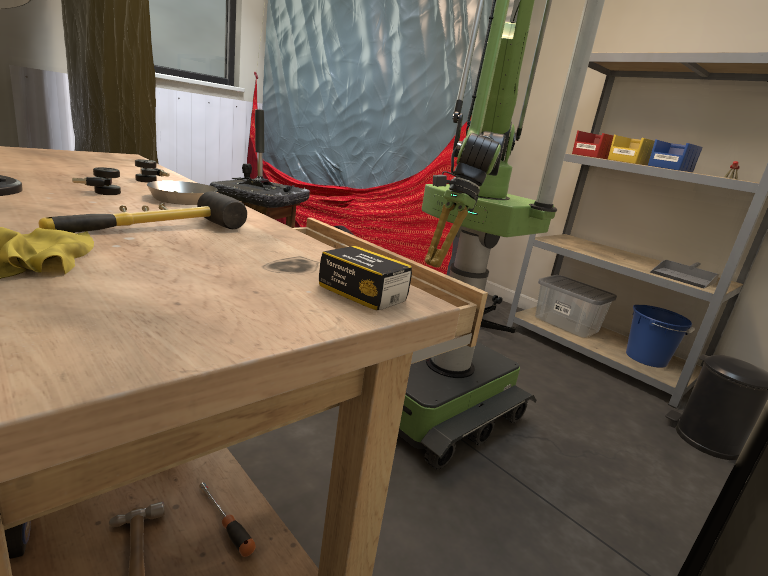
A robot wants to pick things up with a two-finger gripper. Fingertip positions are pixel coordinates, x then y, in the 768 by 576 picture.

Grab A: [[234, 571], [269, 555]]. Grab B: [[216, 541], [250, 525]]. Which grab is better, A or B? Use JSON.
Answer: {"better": "B", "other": "misses"}

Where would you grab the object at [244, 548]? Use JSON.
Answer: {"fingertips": [[227, 553], [251, 532]]}

